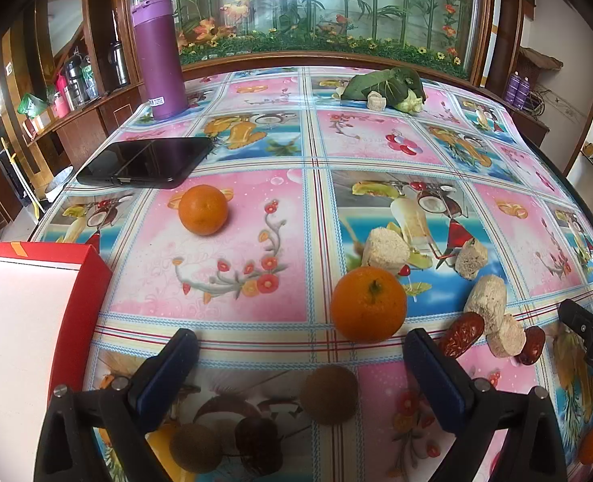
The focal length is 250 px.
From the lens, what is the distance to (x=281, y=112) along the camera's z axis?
0.286m

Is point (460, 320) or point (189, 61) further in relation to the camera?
point (189, 61)

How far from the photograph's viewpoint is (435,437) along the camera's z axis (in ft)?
0.238

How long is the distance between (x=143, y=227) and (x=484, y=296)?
224 mm

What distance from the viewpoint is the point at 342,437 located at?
0.079 metres

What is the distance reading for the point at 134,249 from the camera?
0.148 m

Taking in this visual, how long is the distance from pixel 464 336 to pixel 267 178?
0.169 m

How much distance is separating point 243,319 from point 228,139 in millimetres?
197

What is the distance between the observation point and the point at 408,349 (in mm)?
97

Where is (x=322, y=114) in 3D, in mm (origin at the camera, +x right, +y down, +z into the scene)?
(32, -161, 283)

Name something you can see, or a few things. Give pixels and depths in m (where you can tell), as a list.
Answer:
- purple flask (159, 55)
- black phone (147, 163): 0.201 m
- red box (31, 324)
- orange (367, 303): 0.091 m

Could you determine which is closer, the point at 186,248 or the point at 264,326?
the point at 264,326

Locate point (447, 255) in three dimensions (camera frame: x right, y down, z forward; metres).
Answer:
(0.099, 0.008, 0.141)

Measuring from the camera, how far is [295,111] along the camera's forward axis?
290 millimetres

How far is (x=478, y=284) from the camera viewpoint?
0.352 ft

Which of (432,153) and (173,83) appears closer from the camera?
(432,153)

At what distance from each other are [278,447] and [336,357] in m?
0.050

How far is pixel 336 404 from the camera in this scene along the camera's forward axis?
0.081m
